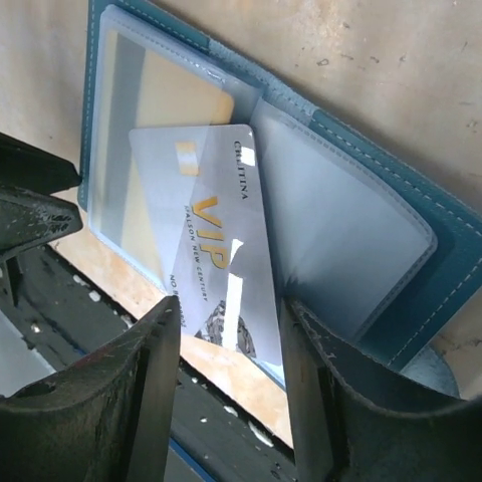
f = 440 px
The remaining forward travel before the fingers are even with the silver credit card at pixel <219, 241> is 1.5 cm.
